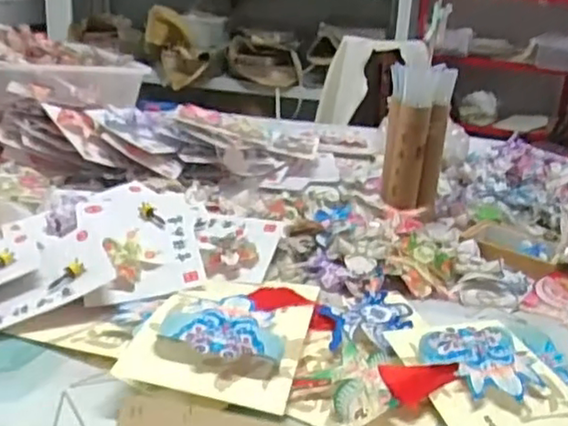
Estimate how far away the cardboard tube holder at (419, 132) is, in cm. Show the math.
Edge pixels: (438, 65), (425, 219)
True span ≈ 29.4 cm
Span in the image = √((438 - 425)² + (219 - 65)²) = 155 px
Focal length ≈ 650 px
Depth = focal length · true span / span in the image = 650 · 29.4 / 155 = 123.3 cm
